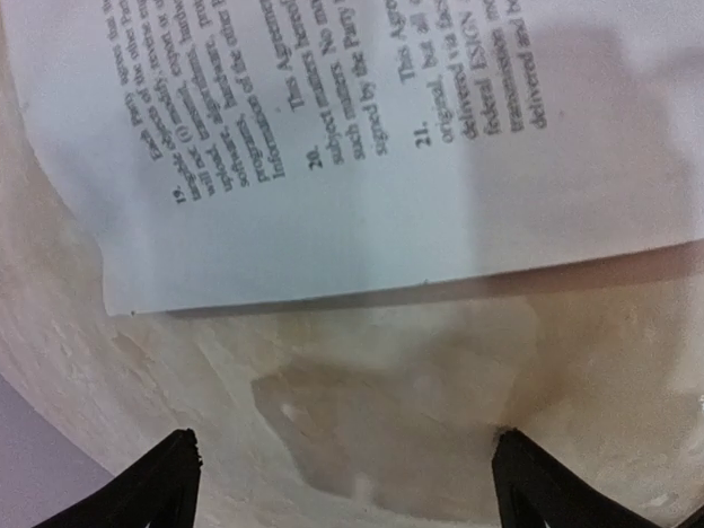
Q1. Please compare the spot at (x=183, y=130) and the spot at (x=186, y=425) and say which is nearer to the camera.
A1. spot at (x=183, y=130)

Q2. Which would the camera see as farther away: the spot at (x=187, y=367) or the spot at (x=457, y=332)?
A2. spot at (x=187, y=367)

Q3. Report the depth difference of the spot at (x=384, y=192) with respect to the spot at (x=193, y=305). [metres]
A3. -0.025

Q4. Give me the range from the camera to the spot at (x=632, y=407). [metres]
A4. 0.079

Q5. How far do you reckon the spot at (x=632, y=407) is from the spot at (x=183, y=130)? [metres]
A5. 0.133

